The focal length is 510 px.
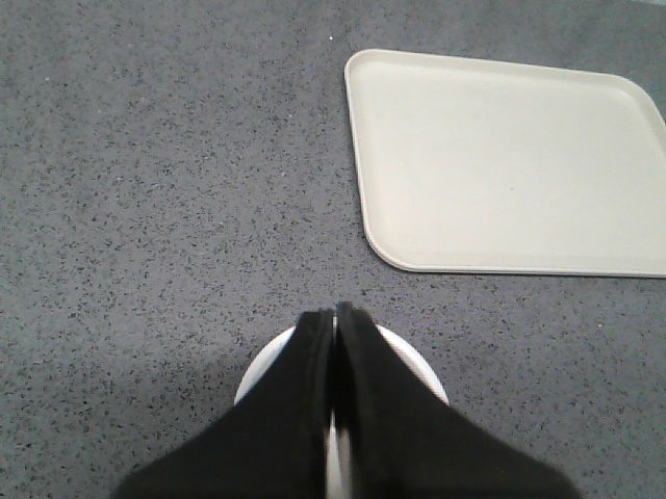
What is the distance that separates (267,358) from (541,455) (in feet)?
0.576

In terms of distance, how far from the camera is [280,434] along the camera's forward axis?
0.069 meters

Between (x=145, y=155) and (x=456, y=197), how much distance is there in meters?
0.234

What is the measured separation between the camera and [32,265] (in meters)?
0.307

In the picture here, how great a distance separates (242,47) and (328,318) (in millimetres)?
378

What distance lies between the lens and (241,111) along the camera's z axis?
403mm

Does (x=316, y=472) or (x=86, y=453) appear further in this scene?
(x=86, y=453)

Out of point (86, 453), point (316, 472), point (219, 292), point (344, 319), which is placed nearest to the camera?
point (316, 472)

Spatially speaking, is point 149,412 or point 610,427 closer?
point 149,412

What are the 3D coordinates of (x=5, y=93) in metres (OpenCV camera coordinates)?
(-0.234, -0.095, 0.367)

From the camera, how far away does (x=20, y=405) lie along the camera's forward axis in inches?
10.53

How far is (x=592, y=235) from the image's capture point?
15.97 inches

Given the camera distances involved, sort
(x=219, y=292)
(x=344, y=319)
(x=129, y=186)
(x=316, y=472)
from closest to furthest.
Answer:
(x=316, y=472), (x=344, y=319), (x=219, y=292), (x=129, y=186)

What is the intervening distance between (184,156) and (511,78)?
313 millimetres

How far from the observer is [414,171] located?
405mm

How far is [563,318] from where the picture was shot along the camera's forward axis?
1.188 feet

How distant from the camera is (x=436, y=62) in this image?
469mm

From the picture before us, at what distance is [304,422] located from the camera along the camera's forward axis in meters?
0.072

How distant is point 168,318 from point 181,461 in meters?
0.259

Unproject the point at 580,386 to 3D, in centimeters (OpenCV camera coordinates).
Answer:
(16.1, 10.5, 33.7)

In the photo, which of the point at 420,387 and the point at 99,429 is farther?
the point at 99,429

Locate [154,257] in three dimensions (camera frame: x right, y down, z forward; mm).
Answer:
(-114, 20, 324)

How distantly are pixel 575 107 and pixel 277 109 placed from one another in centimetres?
28.3
